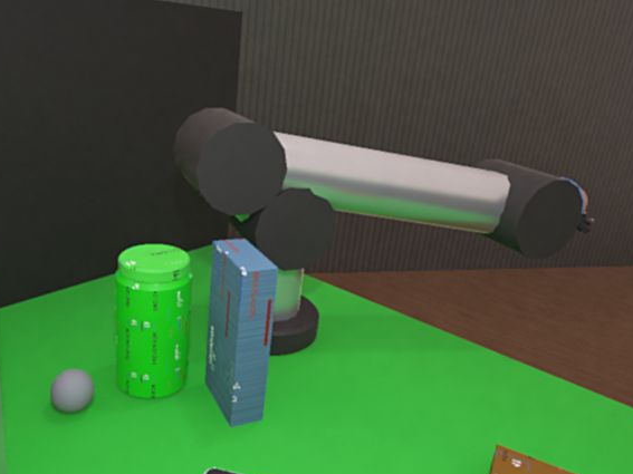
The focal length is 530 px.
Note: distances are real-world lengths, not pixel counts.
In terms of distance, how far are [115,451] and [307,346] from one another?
28.0 centimetres

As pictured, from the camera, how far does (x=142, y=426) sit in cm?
51.6

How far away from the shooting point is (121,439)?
0.495 m

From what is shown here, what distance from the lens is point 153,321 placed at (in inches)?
20.46

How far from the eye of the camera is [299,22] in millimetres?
2678

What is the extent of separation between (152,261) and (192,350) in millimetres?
175

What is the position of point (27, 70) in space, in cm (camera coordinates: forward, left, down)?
(62.3, 36.1, -20.8)

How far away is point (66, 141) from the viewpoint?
27.29 inches

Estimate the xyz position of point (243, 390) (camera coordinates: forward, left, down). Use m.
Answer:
(0.526, 0.073, 0.153)

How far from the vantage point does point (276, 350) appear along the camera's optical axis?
66.4 centimetres

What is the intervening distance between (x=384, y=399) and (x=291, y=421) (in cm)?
11.8

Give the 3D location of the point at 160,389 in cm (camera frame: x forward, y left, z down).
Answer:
(55.0, 16.6, 16.2)

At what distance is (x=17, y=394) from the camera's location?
0.530 m

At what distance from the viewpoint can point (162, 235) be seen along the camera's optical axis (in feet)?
2.915

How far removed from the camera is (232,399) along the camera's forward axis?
1.716 feet
